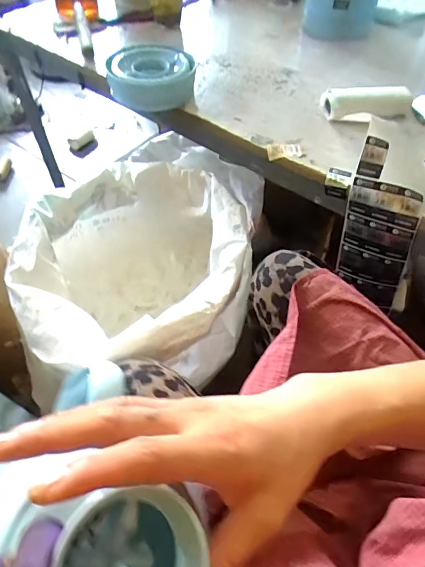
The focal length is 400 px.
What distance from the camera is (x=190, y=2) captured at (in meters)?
1.012

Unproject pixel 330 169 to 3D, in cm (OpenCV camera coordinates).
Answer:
(17.5, -16.8, 58.9)

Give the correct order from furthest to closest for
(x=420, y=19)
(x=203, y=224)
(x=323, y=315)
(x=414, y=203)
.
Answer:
(x=420, y=19) > (x=203, y=224) > (x=414, y=203) > (x=323, y=315)

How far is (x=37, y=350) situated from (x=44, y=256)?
0.129 metres

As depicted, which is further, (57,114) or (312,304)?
(57,114)

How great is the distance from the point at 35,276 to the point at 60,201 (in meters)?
0.132

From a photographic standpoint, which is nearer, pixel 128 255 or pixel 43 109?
pixel 128 255

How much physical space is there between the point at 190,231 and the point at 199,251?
0.037 meters

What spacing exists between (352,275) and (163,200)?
33.9cm

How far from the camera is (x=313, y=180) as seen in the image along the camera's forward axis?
1.964ft

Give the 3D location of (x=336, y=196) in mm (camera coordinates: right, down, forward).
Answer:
(183, -129, 588)

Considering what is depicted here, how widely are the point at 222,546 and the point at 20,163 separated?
1.658 m

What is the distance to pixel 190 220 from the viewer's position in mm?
688

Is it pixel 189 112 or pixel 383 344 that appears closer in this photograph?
pixel 383 344

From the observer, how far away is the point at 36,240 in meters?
0.549

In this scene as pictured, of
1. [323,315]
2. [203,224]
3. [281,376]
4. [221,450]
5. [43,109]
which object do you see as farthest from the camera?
[43,109]

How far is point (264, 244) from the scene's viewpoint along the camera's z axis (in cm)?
126.2

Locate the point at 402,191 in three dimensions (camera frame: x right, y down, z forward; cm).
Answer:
(25.7, -12.4, 53.9)

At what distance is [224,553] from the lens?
7.86 inches

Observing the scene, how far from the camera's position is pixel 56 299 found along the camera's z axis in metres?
0.541

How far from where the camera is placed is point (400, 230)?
0.551 meters

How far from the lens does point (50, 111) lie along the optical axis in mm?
1719

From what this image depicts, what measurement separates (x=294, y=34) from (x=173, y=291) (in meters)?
0.726
